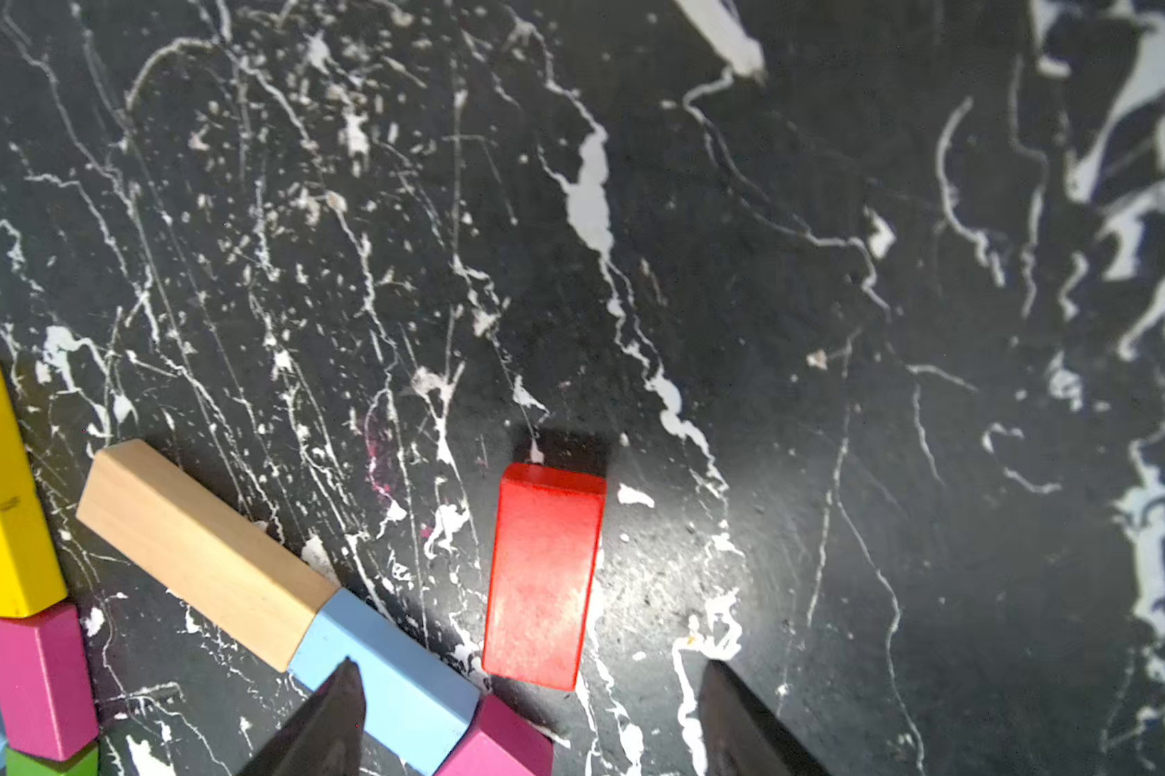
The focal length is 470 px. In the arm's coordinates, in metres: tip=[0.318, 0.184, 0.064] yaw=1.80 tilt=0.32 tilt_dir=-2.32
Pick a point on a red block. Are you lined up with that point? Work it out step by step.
Red block: at (551, 502)
Going straight down, the gripper lands at: (560, 589)
Offset right in the image ≈ -0.003 m
Offset up in the image ≈ 0.022 m
Image right, in the arm's axes = (cos(yaw), sin(yaw)) = (cos(1.80), sin(1.80)) = (-0.227, 0.974)
Image up, in the arm's axes = (-sin(yaw), cos(yaw)) = (-0.974, -0.227)
Move = offset right * image right + offset up * image up = -0.003 * (-0.227, 0.974) + 0.022 * (-0.974, -0.227) = (-0.021, -0.008) m
Goal = tip + move = (0.318, 0.184) + (-0.021, -0.008) = (0.297, 0.176) m
Length of the move = sqrt((-0.021)^2 + (-0.008)^2) = 0.022 m
Lined up (within 0.02 m)? 0.022 >= 0.02, so no
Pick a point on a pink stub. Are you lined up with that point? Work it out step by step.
Pink stub: at (36, 648)
Going straight down, the gripper lands at: (560, 589)
Offset right in the image ≈ -0.204 m
Offset up in the image ≈ -0.048 m
Image right, in the arm's axes = (cos(yaw), sin(yaw)) = (cos(1.80), sin(1.80)) = (-0.227, 0.974)
Image up, in the arm's axes = (-sin(yaw), cos(yaw)) = (-0.974, -0.227)
Move = offset right * image right + offset up * image up = -0.204 * (-0.227, 0.974) + (-0.048) * (-0.974, -0.227) = (0.093, -0.188) m
Goal = tip + move = (0.318, 0.184) + (0.093, -0.188) = (0.411, -0.004) m
Length of the move = sqrt(0.093^2 + (-0.188)^2) = 0.210 m
Lined up (within 0.02 m)? 0.210 >= 0.02, so no
